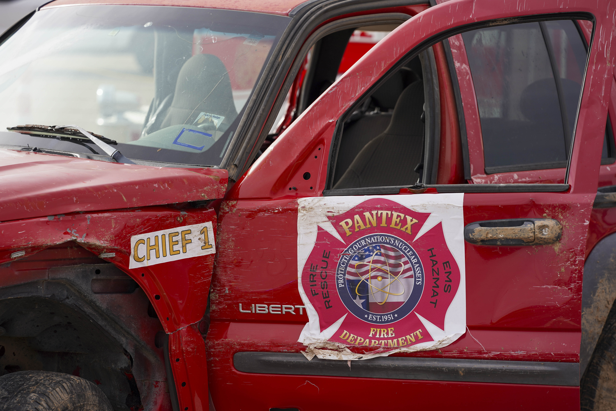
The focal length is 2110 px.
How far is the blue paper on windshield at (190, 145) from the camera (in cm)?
570.8
